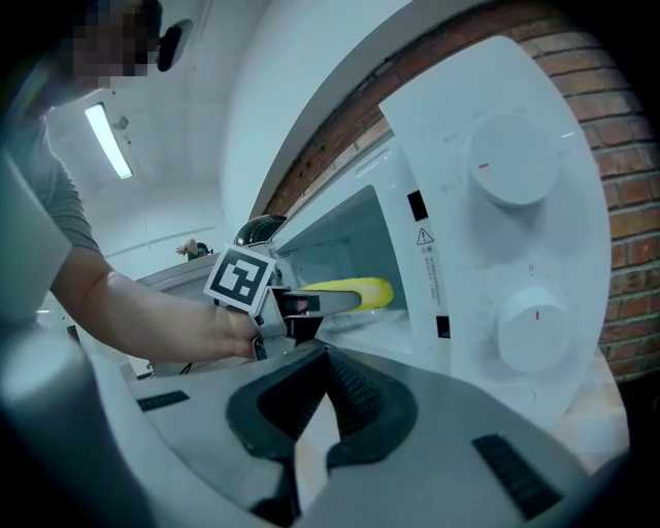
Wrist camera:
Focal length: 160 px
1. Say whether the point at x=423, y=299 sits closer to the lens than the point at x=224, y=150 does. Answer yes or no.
yes
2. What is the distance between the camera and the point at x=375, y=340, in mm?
208 mm
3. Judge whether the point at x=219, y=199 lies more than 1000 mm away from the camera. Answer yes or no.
yes
